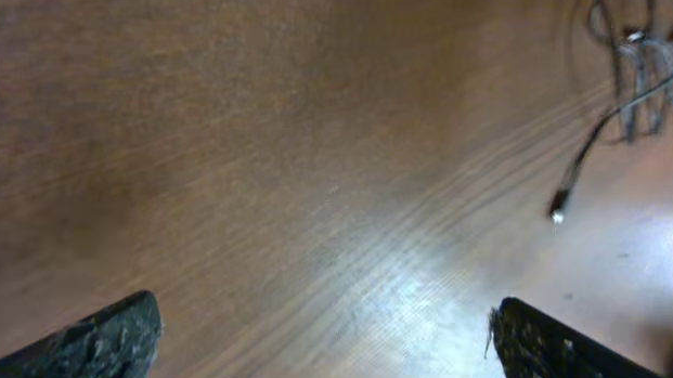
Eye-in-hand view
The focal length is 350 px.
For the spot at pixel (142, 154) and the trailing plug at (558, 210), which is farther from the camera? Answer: trailing plug at (558, 210)
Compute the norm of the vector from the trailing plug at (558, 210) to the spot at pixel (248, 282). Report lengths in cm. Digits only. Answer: 24.6
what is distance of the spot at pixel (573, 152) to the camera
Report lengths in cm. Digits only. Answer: 28.7
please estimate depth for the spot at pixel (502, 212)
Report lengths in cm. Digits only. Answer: 23.6
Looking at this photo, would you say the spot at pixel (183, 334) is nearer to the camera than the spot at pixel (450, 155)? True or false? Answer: True
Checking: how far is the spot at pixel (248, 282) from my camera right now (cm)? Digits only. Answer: 14.7
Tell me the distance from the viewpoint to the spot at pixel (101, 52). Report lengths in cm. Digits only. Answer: 12.1
